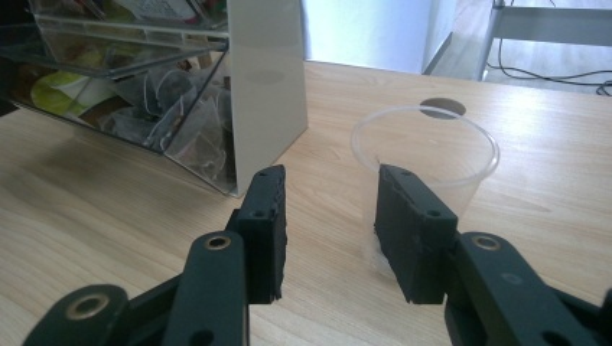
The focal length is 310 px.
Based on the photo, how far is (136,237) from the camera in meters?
0.248

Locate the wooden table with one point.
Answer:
(108, 238)

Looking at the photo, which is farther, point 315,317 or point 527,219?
point 527,219

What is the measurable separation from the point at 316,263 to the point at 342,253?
0.020 metres

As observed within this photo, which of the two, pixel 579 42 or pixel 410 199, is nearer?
pixel 410 199

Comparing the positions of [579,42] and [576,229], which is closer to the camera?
[576,229]

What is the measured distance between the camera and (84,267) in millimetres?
229

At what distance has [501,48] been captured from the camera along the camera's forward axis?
1.941m

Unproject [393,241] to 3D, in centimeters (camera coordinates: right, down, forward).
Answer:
(2.5, 2.0, 9.0)

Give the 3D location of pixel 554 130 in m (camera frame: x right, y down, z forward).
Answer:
(0.248, -0.042, 0.309)

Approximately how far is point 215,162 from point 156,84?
0.097 meters

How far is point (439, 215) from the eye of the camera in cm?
7.3

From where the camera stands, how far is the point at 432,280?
77mm

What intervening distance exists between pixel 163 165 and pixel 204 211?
90mm

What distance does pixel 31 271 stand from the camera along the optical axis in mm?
230

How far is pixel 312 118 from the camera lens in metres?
0.366

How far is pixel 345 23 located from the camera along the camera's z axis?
1727 millimetres

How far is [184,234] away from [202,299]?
0.209m
